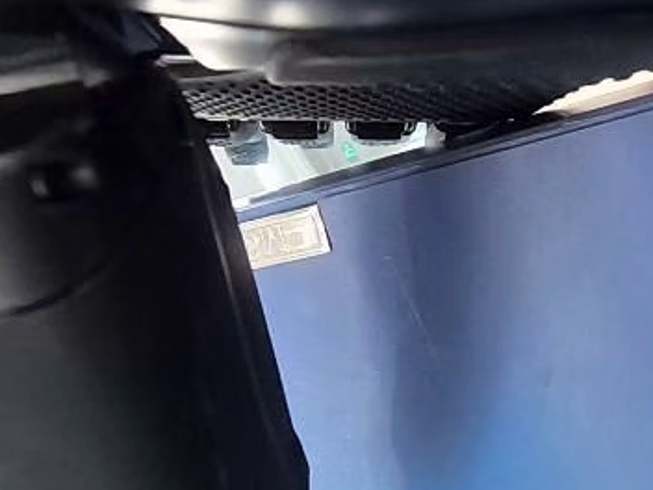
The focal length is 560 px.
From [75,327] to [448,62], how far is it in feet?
0.161

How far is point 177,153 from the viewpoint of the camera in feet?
0.215

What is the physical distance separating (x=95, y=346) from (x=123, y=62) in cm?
2.8

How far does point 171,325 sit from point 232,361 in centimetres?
1.5

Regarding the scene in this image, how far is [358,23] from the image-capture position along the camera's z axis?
58 mm

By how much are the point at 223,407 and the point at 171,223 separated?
0.084 ft

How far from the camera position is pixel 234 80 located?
81 millimetres

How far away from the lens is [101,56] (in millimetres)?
51

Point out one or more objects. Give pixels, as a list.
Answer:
- folder (627, 407)

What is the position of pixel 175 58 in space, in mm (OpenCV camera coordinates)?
(-17, -21, 63)

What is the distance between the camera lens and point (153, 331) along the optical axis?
6.0 cm

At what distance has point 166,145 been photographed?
0.063 m

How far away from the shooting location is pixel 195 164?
0.227 feet

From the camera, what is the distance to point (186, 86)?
7.9 cm

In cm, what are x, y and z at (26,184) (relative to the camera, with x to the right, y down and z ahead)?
(-2.8, -0.5, 5.0)
